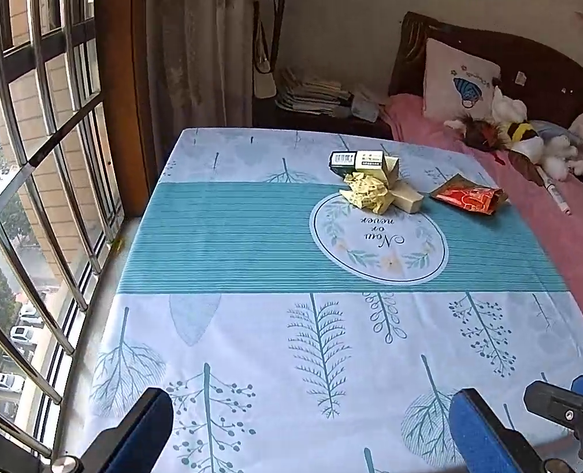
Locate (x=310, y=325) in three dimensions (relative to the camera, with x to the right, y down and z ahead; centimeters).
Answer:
(2.0, 9.4, 36.9)

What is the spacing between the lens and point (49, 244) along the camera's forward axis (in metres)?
0.58

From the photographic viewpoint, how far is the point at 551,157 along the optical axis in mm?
1164

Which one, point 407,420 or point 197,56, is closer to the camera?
point 407,420

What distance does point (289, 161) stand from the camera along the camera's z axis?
2.062 feet

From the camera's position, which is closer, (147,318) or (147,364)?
(147,364)

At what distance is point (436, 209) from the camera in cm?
56.6

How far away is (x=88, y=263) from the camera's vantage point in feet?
2.58

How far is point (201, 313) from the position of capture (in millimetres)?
368

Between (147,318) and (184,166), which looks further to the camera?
(184,166)

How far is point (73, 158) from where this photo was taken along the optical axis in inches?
26.69

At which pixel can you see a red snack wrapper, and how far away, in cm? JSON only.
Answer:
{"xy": [470, 198], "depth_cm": 56.4}

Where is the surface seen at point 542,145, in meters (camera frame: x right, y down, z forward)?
(0.967, -0.406, 1.113)

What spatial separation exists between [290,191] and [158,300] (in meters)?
0.27

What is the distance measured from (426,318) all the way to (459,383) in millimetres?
89

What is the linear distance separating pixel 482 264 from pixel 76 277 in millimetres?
851

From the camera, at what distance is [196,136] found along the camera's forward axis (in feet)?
2.25

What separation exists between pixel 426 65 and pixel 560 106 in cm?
89.1
